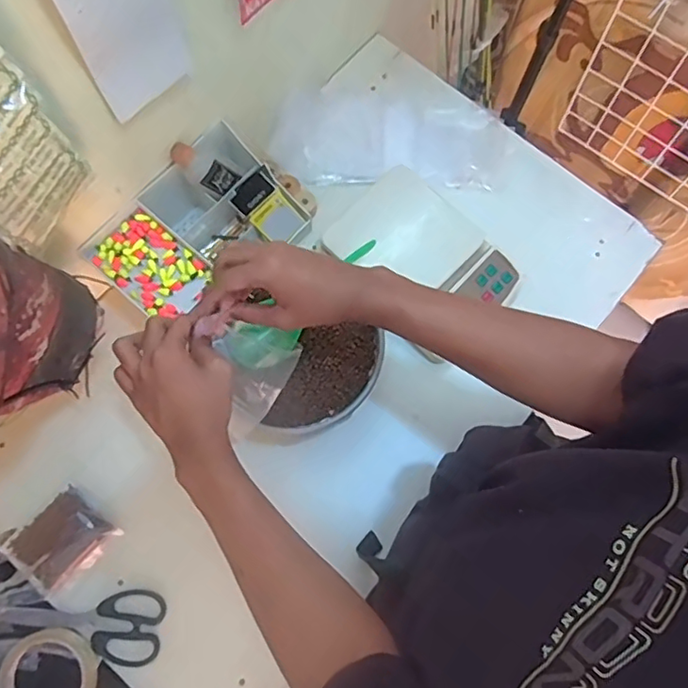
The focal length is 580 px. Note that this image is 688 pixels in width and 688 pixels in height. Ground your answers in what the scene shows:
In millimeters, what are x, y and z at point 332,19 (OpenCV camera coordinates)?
(-15, -424, 762)

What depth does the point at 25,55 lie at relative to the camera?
0.449m

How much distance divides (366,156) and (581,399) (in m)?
0.473

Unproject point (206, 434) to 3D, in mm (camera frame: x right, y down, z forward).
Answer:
(-108, 71, 459)

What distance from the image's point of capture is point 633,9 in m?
0.934

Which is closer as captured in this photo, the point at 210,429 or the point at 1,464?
the point at 210,429

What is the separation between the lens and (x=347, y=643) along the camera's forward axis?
1.242 ft

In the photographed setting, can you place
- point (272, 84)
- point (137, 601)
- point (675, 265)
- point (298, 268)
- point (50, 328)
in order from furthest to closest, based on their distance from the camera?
point (675, 265)
point (272, 84)
point (137, 601)
point (50, 328)
point (298, 268)

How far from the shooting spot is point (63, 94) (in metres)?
0.500

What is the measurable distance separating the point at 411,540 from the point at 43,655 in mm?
416

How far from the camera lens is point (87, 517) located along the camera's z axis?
2.106ft

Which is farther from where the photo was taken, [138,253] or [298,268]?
[138,253]

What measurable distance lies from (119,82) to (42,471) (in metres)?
0.427

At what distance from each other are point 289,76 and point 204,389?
48.3 cm

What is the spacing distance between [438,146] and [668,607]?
2.151ft

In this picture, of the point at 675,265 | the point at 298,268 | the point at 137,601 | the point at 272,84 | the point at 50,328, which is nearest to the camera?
the point at 298,268

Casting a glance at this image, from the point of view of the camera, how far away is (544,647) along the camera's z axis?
0.276 meters

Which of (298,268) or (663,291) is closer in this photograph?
(298,268)

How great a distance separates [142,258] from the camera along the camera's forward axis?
658 millimetres

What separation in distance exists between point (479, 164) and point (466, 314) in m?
0.390

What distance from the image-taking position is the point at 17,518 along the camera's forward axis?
65.4 cm

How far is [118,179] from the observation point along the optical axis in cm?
63.7

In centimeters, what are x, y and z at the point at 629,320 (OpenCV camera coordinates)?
(68.2, -5.5, 139.7)
